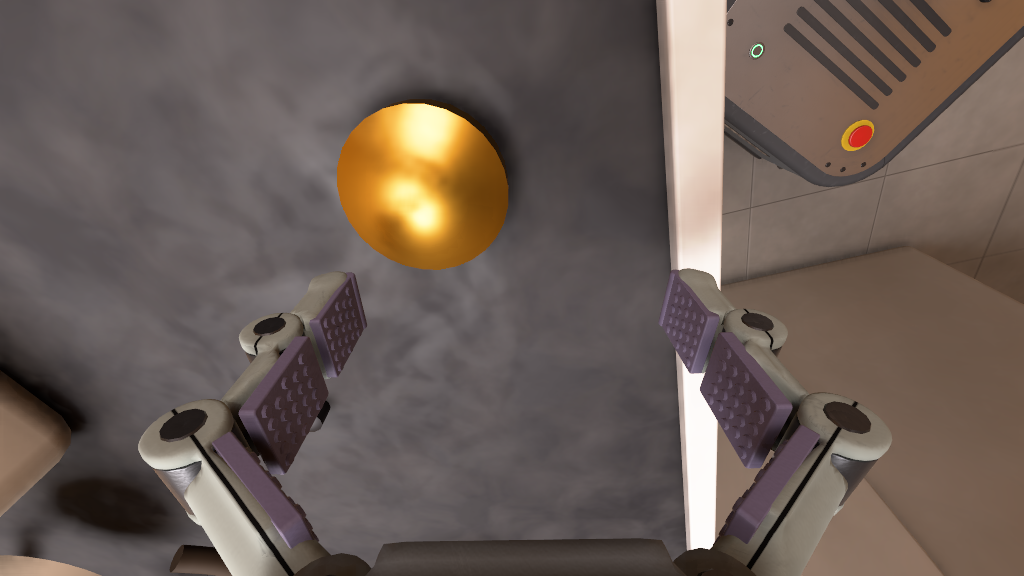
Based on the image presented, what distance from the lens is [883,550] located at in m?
0.52

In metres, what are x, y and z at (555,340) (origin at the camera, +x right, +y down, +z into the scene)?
(0.022, 0.027, 0.203)

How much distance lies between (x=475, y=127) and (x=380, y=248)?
61 millimetres

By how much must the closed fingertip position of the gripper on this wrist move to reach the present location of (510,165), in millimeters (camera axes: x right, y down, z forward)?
(-1, -51, 15)

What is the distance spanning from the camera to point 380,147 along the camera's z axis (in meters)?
0.13

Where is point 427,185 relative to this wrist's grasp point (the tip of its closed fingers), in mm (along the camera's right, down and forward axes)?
(-30, -39, -2)

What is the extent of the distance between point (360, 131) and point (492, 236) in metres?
0.06

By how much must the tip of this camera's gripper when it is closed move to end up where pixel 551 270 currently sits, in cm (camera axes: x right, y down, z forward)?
(1.8, -1.1, 4.1)

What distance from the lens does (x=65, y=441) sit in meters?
0.22

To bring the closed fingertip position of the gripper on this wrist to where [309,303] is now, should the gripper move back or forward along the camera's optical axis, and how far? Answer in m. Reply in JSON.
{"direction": "back", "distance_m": 0.024}

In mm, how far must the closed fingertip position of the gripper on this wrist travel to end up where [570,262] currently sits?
49

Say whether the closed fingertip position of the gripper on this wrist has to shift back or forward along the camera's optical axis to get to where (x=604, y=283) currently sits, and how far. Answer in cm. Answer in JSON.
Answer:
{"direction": "forward", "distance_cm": 4.5}

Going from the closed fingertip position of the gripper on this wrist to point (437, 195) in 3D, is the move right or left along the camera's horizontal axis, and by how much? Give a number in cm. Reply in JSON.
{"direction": "left", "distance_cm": 2.7}

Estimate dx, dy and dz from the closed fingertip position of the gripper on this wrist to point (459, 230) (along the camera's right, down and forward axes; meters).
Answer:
(-0.020, -0.025, 0.008)

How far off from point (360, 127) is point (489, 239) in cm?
6.0

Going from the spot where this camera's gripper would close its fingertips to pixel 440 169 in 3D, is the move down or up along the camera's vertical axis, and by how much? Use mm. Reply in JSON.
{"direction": "up", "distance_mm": 44}

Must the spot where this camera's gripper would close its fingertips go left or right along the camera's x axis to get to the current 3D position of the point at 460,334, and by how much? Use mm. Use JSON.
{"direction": "left", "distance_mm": 26}

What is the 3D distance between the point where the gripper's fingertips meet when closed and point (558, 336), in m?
0.07

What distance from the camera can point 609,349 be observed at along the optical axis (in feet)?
0.68

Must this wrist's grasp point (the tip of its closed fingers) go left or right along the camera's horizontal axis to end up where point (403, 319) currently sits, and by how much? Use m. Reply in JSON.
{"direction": "left", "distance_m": 0.054}
